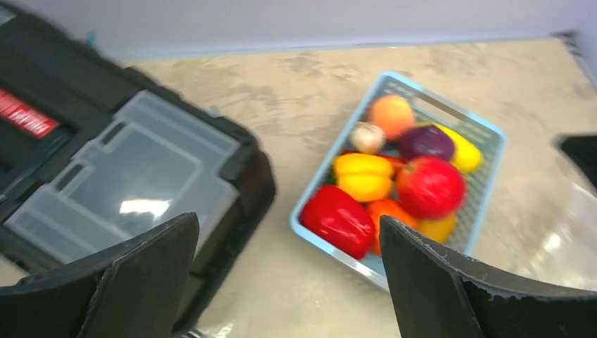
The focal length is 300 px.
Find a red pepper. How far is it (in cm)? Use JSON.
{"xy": [338, 219], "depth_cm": 35.7}
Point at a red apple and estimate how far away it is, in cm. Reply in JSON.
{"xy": [429, 186], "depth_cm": 35.0}
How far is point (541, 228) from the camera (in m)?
0.485
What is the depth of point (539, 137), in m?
0.561
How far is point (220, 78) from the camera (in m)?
0.535
